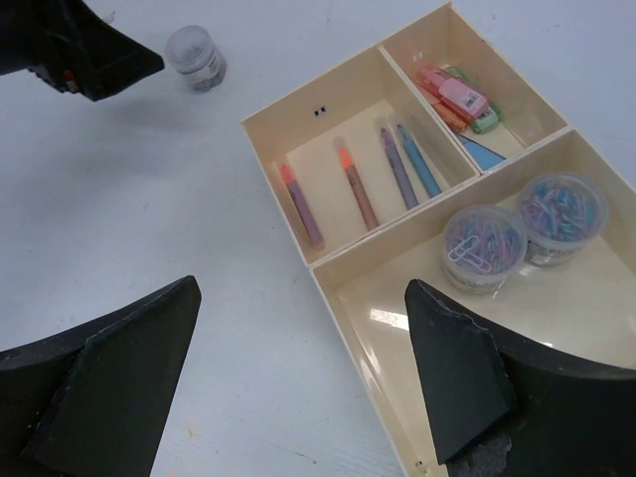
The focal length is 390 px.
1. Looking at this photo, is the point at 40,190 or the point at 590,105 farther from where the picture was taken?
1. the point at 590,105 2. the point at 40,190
2.
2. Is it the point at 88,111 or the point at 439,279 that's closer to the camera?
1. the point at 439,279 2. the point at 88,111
1.
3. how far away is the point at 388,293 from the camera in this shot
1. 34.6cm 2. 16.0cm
1.
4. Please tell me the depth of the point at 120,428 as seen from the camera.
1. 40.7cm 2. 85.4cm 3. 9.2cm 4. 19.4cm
3.
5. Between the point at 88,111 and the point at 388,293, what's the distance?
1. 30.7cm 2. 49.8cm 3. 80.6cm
2.
